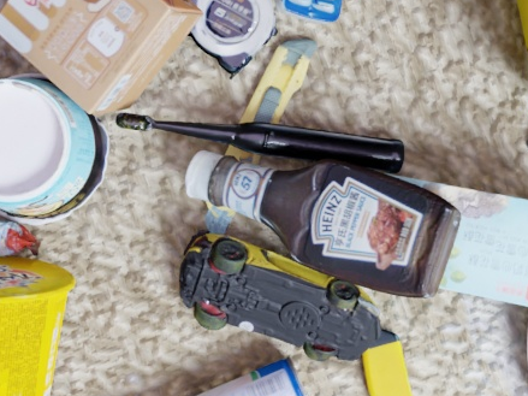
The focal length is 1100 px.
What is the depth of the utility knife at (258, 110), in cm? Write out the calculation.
Edge pixels: (308, 38), (208, 230)
Physical size across the line of sight ~ 16.3 cm
Apparent size = sqrt((308 - 208)**2 + (230 - 38)**2) = 216 px
Depth = focal length * physical size / apparent size = 1100 * 16.3 / 216 = 83.0 cm
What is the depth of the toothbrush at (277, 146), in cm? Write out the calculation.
Edge pixels: (115, 119), (405, 157)
Physical size across the line of sight ~ 21.3 cm
Apparent size = sqrt((405 - 115)**2 + (157 - 119)**2) = 292 px
Depth = focal length * physical size / apparent size = 1100 * 21.3 / 292 = 80.2 cm
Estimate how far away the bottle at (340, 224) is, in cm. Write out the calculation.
Edge pixels: (185, 173), (449, 257)
Physical size across the line of sight ~ 19.5 cm
Apparent size = sqrt((449 - 185)**2 + (257 - 173)**2) = 277 px
Depth = focal length * physical size / apparent size = 1100 * 19.5 / 277 = 77.4 cm
